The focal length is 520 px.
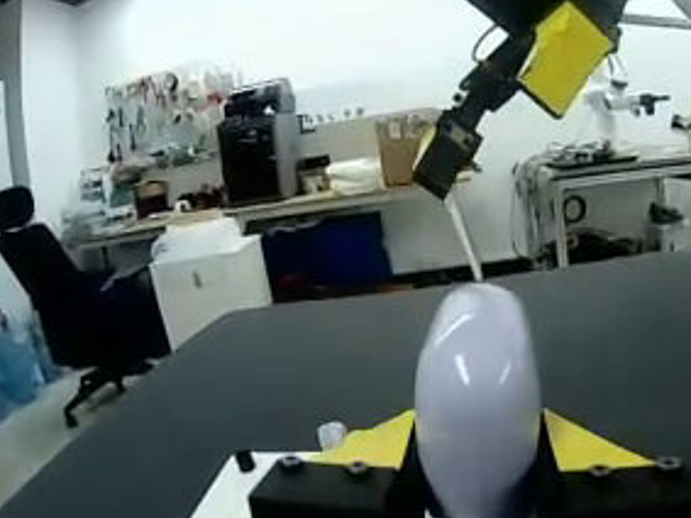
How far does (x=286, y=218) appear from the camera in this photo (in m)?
2.91

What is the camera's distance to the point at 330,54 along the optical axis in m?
2.99

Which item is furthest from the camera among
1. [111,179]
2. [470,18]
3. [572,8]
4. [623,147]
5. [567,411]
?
[111,179]

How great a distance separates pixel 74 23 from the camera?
3.44 meters

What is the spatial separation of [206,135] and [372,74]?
115.8cm

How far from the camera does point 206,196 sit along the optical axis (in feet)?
10.60

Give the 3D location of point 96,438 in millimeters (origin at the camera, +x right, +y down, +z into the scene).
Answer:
(-235, 160, 410)

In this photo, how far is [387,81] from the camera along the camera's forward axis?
115.48 inches

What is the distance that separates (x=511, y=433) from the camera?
0.09 meters

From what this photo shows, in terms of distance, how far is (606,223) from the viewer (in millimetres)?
2769

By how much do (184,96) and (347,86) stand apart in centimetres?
115.2

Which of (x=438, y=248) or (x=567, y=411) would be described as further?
(x=438, y=248)

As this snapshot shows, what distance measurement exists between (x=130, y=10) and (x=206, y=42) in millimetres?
804

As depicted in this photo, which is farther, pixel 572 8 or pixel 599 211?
pixel 599 211

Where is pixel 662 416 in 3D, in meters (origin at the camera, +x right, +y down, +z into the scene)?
(0.197, 0.108, 0.276)

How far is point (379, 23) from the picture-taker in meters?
2.88

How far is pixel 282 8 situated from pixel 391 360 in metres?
3.09

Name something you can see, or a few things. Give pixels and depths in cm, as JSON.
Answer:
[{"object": "case", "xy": [479, 401], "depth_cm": 9.2}]
